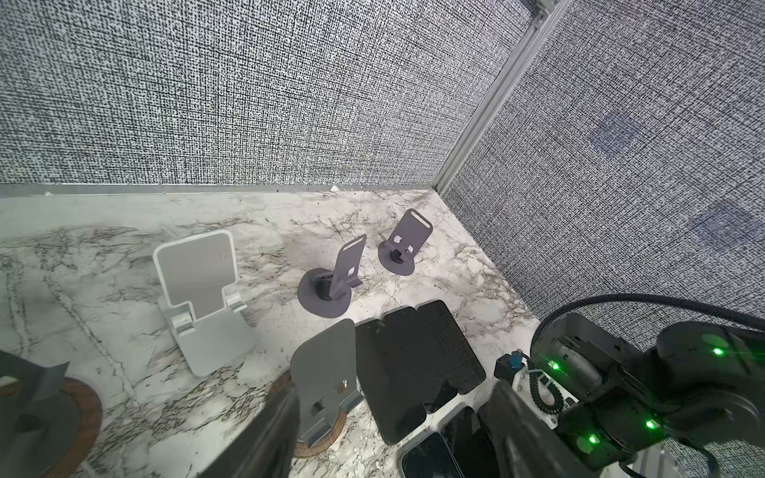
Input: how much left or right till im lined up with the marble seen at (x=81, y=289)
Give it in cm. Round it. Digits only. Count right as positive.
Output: -34
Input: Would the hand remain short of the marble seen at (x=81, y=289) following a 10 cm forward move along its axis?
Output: yep
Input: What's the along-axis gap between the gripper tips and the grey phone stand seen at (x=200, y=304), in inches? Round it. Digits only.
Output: 7
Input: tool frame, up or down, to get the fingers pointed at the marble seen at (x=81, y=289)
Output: down
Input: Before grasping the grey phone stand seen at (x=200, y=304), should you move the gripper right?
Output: nope
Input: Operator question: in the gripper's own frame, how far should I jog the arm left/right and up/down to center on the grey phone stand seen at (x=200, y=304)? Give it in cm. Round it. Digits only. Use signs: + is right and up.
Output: -20, -9
